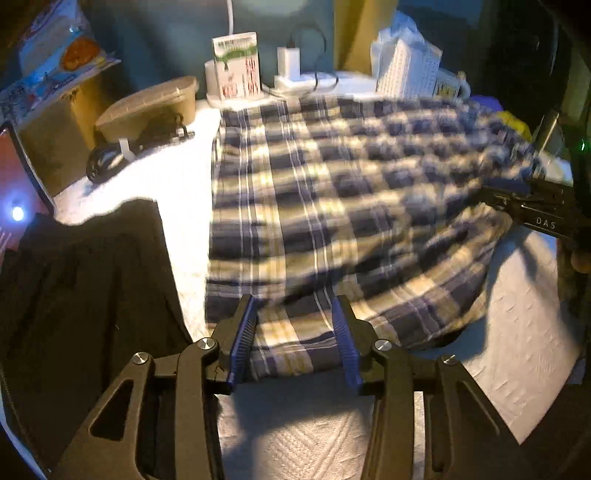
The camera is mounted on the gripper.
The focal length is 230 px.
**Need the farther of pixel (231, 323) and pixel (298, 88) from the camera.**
Between pixel (231, 323) and pixel (298, 88), the greater distance from the camera belongs to pixel (298, 88).

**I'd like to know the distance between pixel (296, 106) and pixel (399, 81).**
Going straight from pixel (296, 106) to pixel (399, 81) covers 8.4 in.

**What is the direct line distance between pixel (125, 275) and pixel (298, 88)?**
The Euclidean distance from pixel (125, 275) to pixel (298, 88) measures 13.3 in.

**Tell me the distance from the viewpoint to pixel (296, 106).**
The distance from the camera to pixel (296, 106) is 9.7 in.

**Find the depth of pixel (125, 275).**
Along the camera's viewing axis, pixel (125, 275) is 4.5 in out.

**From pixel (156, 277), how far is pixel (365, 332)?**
The vector from pixel (156, 277) to pixel (365, 332) has a length of 4.9 in.

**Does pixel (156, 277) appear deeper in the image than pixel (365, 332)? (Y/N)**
Y.

